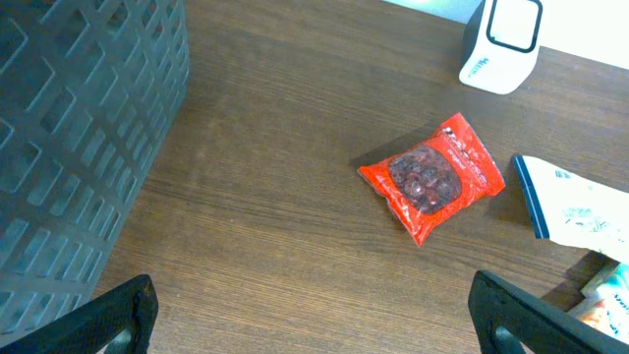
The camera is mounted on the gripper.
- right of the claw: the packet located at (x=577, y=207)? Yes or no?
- Yes
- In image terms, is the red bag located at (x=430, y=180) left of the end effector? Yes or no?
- No
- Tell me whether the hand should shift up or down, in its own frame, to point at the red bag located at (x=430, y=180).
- Down
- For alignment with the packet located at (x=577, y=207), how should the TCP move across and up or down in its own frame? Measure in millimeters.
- 318 millimeters right, then 129 millimeters down
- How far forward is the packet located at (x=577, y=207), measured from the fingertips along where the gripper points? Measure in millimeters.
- 259 millimeters
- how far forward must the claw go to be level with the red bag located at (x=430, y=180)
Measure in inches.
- 10.6 inches
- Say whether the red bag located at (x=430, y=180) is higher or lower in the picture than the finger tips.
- Higher
